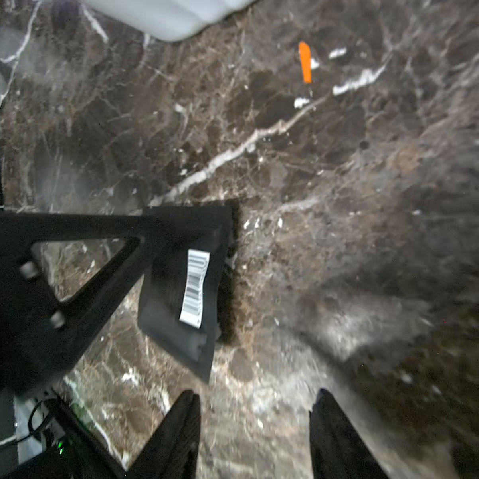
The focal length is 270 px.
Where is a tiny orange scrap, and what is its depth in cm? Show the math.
Location: (304, 62)
Edges: (303, 41), (308, 83)
Size in pixels = √((308 − 303)² + (83 − 41)²) = 42 px
Real size ≈ 1.6 cm
Distance = focal length × real size ÷ size in pixels = 270 × 1.6 ÷ 42 = 10.3 cm
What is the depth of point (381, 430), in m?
0.10
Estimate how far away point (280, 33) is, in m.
0.11
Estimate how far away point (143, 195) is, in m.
0.18
